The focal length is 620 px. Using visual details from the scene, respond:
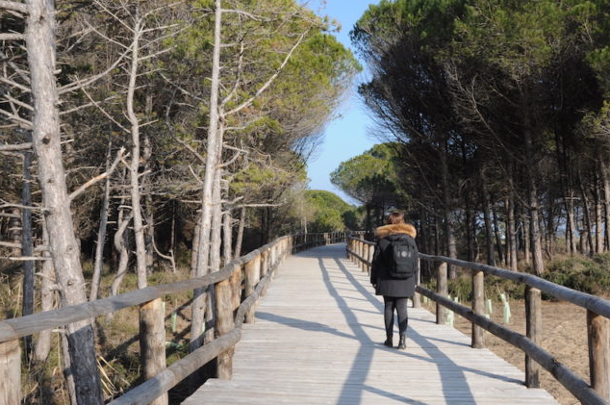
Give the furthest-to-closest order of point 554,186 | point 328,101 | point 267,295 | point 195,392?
point 554,186, point 328,101, point 267,295, point 195,392

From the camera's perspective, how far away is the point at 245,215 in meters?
30.3

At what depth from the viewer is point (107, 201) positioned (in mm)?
18592

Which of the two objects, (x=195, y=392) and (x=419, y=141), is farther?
(x=419, y=141)

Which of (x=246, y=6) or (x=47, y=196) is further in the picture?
(x=246, y=6)

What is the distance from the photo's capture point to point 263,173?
57.0 ft

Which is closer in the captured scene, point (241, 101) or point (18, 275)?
point (241, 101)

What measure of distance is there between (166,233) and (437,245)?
14.2 metres

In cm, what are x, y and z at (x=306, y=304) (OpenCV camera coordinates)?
(4, 176, 1079)

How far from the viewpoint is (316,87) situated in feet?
66.3

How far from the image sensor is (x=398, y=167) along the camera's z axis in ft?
99.1

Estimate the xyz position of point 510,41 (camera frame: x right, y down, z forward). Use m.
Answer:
(6.06, -4.74, 17.66)

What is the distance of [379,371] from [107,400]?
19.1 feet

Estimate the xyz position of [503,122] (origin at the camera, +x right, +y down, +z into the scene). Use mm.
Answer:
(6863, -2760, 20807)

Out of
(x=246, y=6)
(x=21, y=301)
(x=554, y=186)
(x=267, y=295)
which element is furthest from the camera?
(x=554, y=186)

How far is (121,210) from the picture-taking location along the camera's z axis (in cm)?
2094

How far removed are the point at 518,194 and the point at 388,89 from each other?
20.5ft

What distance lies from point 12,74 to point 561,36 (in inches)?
592

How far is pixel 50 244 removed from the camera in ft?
26.5

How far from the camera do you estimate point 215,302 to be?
5292 mm

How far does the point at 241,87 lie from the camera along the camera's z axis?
16934 mm

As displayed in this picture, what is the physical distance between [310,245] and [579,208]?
56.5ft

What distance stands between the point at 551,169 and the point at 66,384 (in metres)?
20.5
